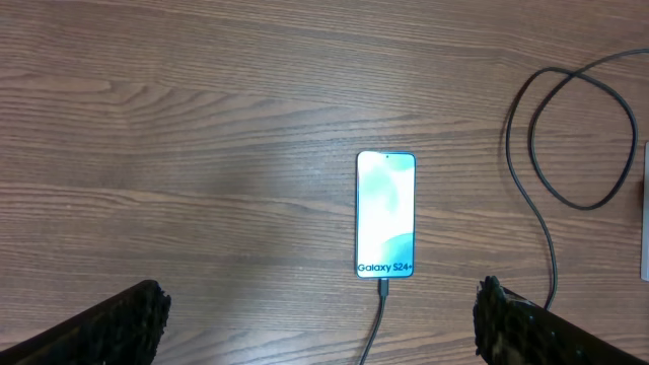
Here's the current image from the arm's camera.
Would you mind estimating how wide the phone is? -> About 7.3 cm
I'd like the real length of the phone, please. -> About 15.7 cm
